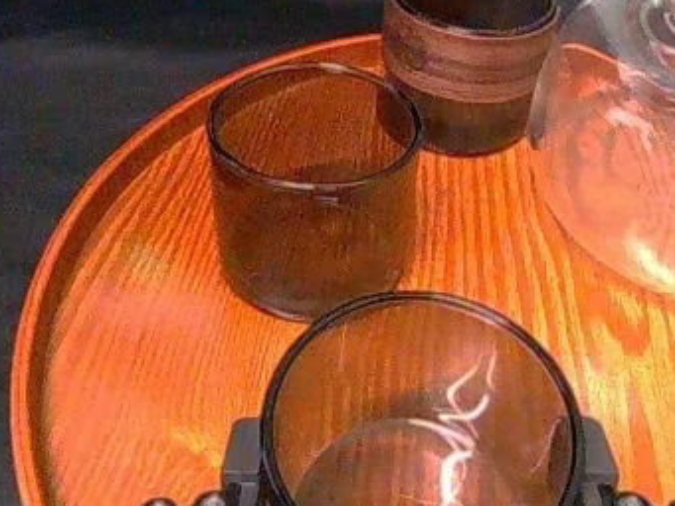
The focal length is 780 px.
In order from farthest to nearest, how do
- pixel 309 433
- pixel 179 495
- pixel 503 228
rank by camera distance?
pixel 503 228 → pixel 179 495 → pixel 309 433

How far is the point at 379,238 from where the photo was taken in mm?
250

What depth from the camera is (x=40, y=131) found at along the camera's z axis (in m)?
0.339

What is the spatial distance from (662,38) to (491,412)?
13.7 centimetres

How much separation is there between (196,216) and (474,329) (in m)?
0.142

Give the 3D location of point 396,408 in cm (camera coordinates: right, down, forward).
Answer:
(1.6, 4.1, 20.8)

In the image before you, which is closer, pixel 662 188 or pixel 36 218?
pixel 662 188

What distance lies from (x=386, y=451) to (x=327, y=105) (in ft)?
0.427

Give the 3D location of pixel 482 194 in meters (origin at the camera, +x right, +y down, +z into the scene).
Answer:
(0.058, -0.023, 0.309)

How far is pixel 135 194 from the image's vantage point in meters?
0.304

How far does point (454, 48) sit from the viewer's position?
29.7cm

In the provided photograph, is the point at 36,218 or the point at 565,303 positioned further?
the point at 36,218

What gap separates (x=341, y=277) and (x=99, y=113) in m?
0.158

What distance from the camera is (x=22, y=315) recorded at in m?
0.248

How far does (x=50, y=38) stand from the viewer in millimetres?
395

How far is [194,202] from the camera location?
0.994 feet

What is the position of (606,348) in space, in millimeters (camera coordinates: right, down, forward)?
(89, 32, 254)

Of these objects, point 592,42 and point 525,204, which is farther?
point 525,204

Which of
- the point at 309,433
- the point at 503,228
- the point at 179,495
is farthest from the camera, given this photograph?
the point at 503,228

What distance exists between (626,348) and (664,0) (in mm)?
116

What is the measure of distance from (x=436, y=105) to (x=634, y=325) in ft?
0.385

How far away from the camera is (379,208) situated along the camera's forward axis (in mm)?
241

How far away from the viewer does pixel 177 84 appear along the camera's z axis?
367 mm
